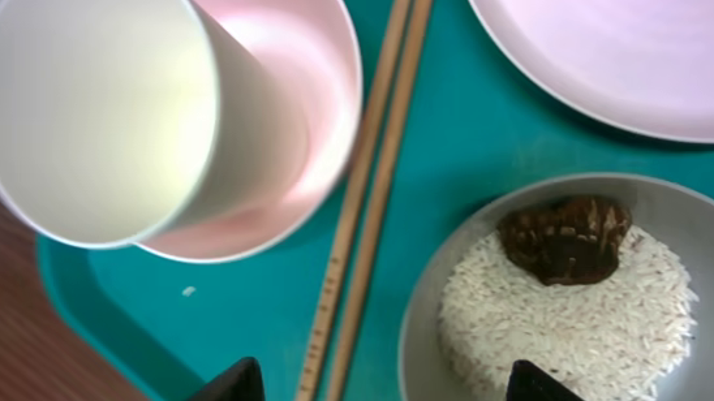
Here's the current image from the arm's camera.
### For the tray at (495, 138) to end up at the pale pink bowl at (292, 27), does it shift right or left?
Left.

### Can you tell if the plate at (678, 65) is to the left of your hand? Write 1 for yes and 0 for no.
0

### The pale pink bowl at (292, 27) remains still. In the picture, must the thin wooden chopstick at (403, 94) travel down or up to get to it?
Up.

